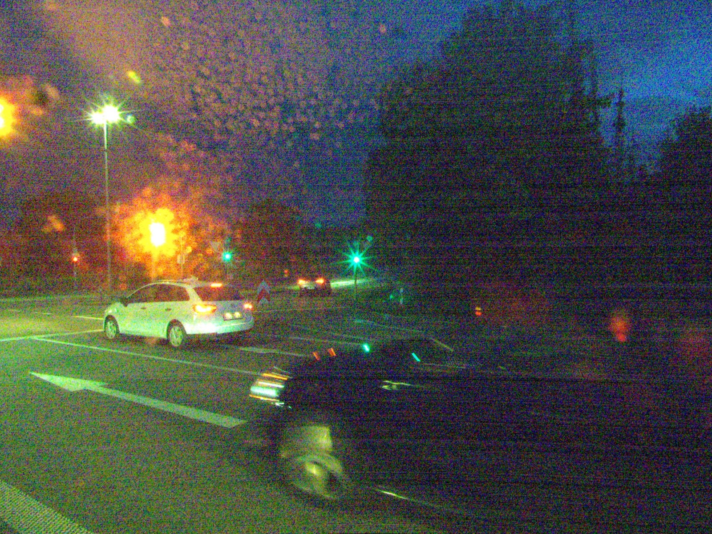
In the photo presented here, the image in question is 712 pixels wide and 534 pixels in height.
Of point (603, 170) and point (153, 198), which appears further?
point (153, 198)

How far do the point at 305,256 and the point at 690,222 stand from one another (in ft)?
196

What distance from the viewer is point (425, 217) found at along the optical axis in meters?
23.9

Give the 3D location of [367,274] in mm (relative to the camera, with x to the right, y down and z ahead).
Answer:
(1641, 1050, 60837)

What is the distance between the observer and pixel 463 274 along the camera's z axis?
21074 millimetres

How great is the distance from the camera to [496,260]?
19.0 metres

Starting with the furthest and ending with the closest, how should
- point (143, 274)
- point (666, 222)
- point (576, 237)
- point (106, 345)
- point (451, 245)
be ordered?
point (143, 274), point (451, 245), point (576, 237), point (666, 222), point (106, 345)

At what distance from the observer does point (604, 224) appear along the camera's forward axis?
1699 centimetres

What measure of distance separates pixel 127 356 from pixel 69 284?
39.5 meters

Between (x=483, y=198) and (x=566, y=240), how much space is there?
137 inches

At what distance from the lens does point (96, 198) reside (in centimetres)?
5665

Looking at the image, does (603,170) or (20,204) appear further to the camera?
(20,204)

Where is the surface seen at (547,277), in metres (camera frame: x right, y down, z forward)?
(7.72, 0.42, 17.30)

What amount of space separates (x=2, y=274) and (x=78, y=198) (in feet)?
36.9

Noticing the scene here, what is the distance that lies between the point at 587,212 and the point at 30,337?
18484 millimetres

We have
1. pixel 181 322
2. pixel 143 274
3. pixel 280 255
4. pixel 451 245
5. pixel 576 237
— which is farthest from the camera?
pixel 280 255

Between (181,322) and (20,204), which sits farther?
(20,204)

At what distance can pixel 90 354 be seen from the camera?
28.8 ft

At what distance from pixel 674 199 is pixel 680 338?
53.3 ft

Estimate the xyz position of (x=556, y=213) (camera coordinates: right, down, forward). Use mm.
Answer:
(7656, -1935, 16389)

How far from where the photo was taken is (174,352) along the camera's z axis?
29.3 feet

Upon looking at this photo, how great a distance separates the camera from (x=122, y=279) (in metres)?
45.0

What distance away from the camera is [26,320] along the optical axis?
15.7m
